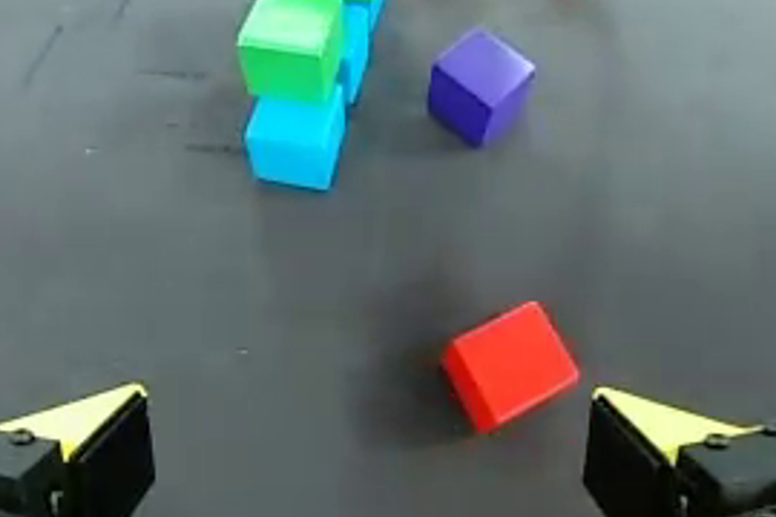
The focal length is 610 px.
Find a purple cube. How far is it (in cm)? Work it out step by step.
Pixel: (484, 76)
Endpoints: (449, 125), (508, 47)
Span in pixels = sqrt((508 - 449)**2 + (125 - 47)**2) = 98 px
Actual span ~ 3.9 cm
Depth = focal length * actual span / span in pixels = 610 * 3.9 / 98 = 24.3 cm
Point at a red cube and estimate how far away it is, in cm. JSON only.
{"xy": [507, 366], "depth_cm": 17.3}
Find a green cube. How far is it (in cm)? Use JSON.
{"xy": [291, 41], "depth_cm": 19.8}
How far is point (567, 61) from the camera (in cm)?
27.1
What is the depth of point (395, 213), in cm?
23.2
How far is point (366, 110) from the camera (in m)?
0.256
